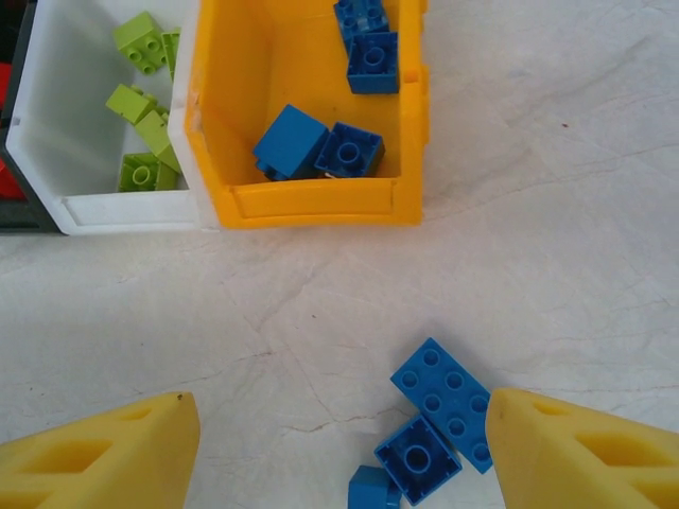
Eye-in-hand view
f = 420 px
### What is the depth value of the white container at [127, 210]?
Around 26.3 cm.

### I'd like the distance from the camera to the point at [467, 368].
I'd say 23.2 cm.

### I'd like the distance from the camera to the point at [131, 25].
It's roughly 30.4 cm from the lens.

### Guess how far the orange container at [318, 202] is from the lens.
I'd say 23.3 cm.

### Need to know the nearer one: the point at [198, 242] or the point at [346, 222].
The point at [346, 222] is nearer.

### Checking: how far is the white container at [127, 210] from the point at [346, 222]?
Looks like 14.0 cm.

